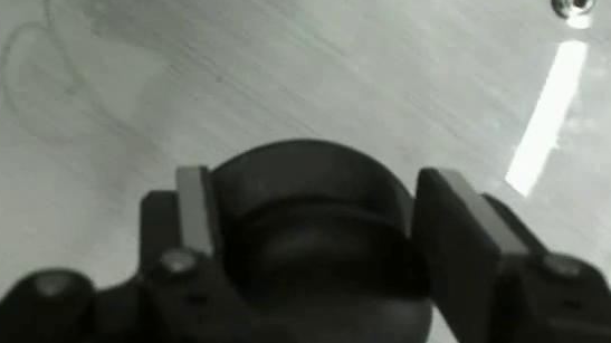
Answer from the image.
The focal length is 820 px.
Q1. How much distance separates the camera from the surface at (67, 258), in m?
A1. 0.34 m

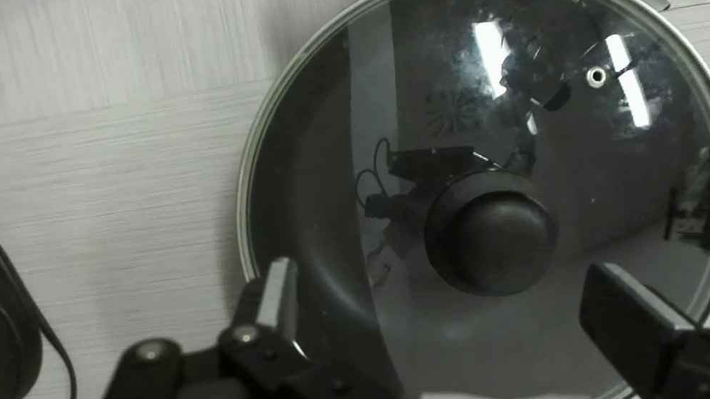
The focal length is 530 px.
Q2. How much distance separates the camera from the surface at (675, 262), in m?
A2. 0.26 m

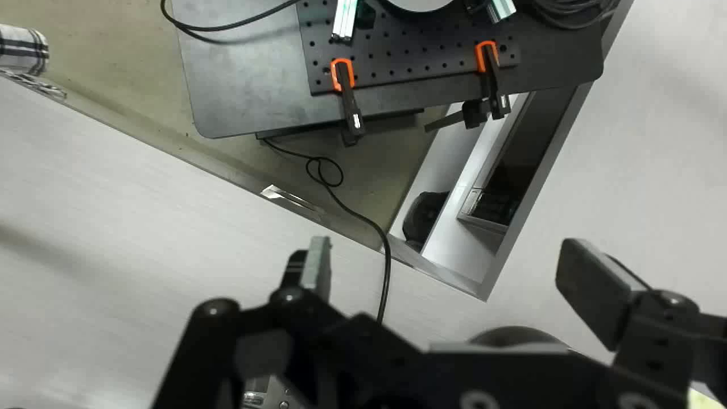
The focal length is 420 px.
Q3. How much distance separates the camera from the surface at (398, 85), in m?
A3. 0.60 m

